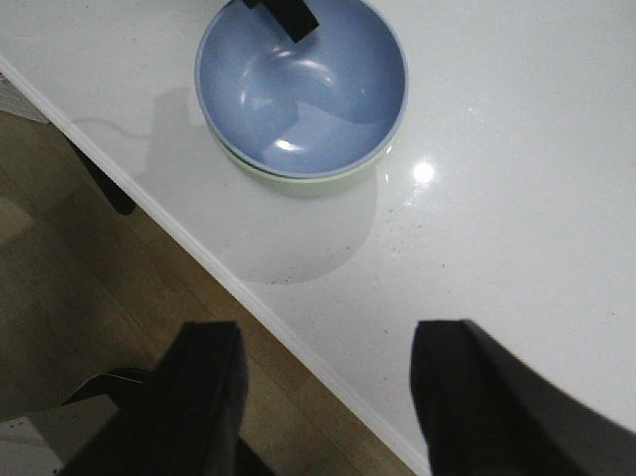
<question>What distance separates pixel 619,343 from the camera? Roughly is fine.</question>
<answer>Roughly 0.32 meters.</answer>
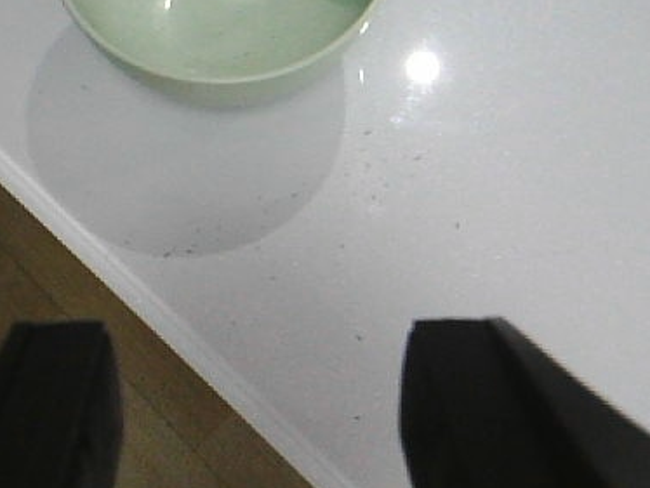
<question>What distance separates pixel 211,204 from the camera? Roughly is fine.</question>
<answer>Roughly 0.35 meters.</answer>
